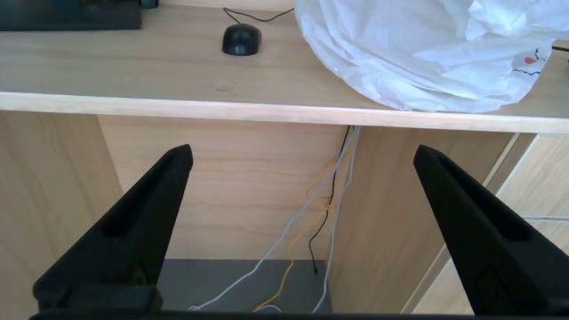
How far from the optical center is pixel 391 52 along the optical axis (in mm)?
255

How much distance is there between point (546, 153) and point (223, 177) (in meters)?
0.741

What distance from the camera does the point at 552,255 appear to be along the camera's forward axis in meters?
0.074

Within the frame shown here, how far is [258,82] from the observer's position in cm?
32.2

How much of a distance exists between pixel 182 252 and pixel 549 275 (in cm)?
117.6

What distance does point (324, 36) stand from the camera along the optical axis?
12.01 inches

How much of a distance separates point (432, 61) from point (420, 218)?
0.318m

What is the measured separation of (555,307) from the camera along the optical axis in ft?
0.204

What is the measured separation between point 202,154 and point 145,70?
50.1 cm

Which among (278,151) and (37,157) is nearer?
(37,157)

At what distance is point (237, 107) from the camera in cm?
27.6

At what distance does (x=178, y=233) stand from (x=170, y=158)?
1.017 metres

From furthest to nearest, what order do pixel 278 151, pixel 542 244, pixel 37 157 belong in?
pixel 278 151
pixel 37 157
pixel 542 244

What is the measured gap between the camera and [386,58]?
26.0cm

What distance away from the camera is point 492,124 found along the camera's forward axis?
287 millimetres

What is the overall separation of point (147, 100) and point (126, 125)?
567mm

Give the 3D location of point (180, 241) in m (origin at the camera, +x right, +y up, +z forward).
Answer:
(-0.370, -0.277, 1.073)

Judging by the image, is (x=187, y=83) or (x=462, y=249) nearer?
(x=462, y=249)

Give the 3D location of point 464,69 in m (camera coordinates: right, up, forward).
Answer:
(0.159, 0.084, 0.243)

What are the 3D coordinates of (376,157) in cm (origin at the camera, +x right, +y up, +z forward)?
(22.4, 2.1, 66.4)

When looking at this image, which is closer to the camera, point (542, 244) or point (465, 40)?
point (542, 244)

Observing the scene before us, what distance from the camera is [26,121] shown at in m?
0.546

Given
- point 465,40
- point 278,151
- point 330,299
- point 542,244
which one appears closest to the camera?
point 542,244
